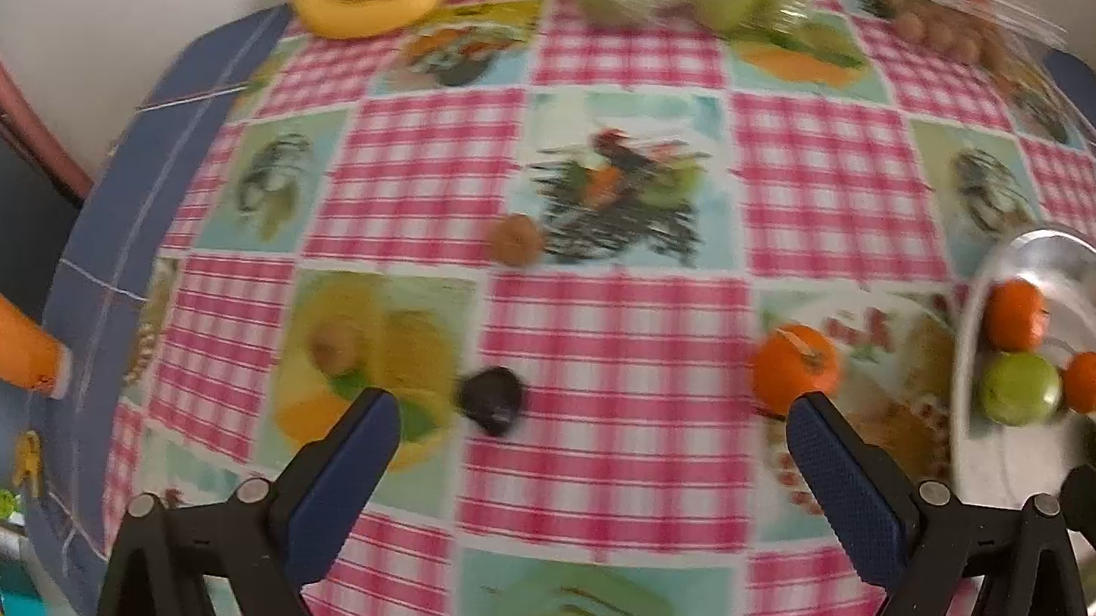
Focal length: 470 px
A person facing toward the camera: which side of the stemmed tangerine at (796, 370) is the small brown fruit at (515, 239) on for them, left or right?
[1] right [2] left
1
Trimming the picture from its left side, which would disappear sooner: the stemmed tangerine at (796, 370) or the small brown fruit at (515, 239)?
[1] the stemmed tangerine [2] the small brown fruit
2
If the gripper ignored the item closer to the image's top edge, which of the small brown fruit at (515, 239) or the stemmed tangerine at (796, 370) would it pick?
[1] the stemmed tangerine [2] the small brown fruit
1
